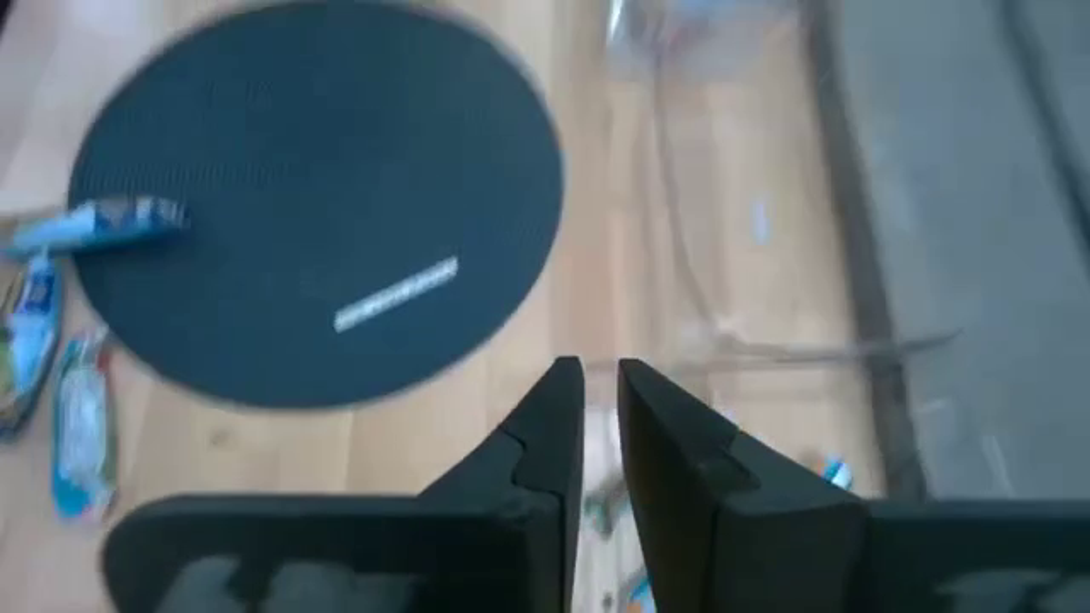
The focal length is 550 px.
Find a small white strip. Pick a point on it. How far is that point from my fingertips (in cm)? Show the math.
Where the fingertips would meet: at (596, 398), depth ≈ 10.9 cm
Small white strip: at (436, 274), depth ≈ 42.1 cm
Forward = object depth − fingertip depth = 42.1 − 10.9 = 31.2 cm
Right of the fingertips ≈ -9.2 cm
Down from the fingertips ≈ -4.2 cm
Total distance = √(forward² + right² + down²) = √(31.2² + (-9.2)² + (-4.2)²) = 32.8 cm
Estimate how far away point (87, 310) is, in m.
0.39
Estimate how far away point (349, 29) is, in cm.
48.9
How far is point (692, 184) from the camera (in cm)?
46.2
